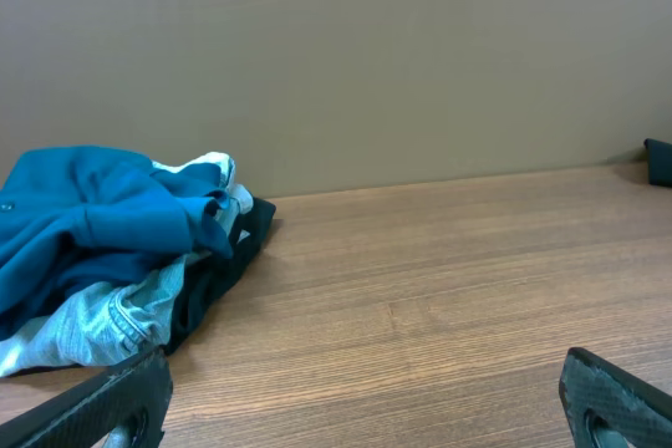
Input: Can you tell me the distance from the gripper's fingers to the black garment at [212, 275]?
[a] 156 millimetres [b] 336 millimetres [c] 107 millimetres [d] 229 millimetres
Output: b
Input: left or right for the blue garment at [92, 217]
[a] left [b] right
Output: a
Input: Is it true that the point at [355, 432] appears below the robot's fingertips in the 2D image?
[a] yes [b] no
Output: a
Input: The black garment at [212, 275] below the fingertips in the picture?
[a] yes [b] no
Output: b
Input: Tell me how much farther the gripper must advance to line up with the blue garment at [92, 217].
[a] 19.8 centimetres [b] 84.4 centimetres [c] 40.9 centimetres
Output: a
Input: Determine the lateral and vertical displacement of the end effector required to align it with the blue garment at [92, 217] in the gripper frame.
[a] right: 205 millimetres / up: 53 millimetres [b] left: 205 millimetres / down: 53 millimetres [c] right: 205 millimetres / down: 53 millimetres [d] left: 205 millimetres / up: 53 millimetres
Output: b
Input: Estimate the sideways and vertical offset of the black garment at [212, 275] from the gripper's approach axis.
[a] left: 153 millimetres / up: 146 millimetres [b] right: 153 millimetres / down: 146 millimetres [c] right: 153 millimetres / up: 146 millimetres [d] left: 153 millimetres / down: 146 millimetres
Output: d
